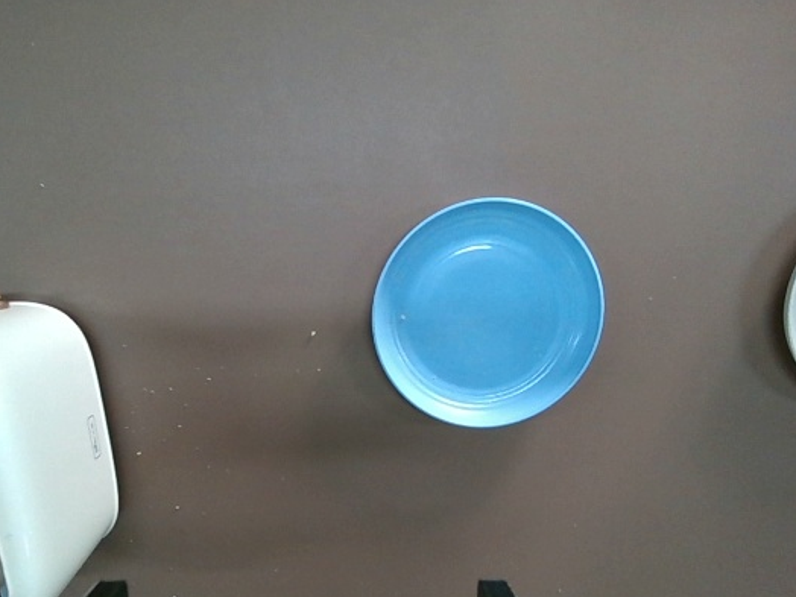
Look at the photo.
[INFO] the blue plate width, estimated (cm): 19.8
[INFO] the toaster seen at (26,438) distance from the blue plate seen at (488,312) (cm): 37.5
[INFO] closer to camera (the toaster vs the blue plate): toaster
